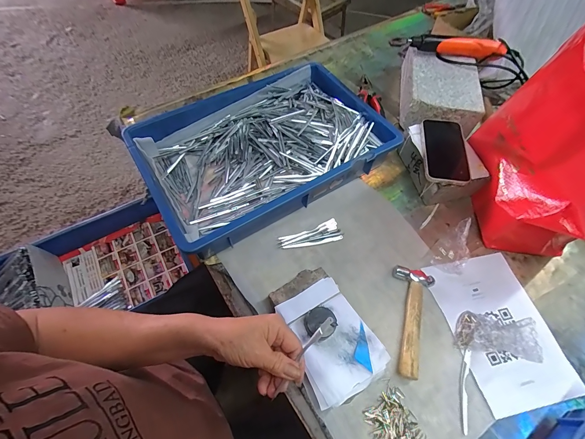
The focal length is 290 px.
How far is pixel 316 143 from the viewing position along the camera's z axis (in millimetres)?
540

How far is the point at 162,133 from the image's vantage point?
526 millimetres

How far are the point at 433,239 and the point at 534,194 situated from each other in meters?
0.153

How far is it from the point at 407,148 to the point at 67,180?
3.870 ft

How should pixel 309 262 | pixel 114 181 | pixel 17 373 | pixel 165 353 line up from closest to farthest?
1. pixel 17 373
2. pixel 165 353
3. pixel 309 262
4. pixel 114 181

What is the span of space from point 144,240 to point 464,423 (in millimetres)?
733

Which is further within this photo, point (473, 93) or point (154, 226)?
point (154, 226)

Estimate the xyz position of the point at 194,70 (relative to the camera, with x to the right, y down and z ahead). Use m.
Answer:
(-0.465, -0.704, 1.370)

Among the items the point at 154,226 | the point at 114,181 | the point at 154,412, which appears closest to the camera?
the point at 154,412

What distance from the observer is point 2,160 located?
3.502 feet

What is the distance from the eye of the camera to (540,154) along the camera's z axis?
0.371 meters

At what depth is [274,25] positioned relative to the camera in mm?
1354

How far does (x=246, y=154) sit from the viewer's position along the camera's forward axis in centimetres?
54.9

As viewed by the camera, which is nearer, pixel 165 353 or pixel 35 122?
pixel 165 353

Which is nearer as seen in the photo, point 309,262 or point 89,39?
point 309,262

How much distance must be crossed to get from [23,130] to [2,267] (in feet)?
2.642

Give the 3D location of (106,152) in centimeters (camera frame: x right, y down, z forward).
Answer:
(-73.2, -26.2, 114.0)

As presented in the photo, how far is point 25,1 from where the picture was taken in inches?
48.14

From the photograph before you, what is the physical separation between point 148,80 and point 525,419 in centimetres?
165.4

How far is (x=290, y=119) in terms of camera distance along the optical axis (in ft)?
1.851

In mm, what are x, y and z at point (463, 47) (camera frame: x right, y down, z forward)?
(360, -362, 608)

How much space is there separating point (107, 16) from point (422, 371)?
5.974 feet

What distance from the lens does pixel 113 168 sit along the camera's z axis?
1115 millimetres
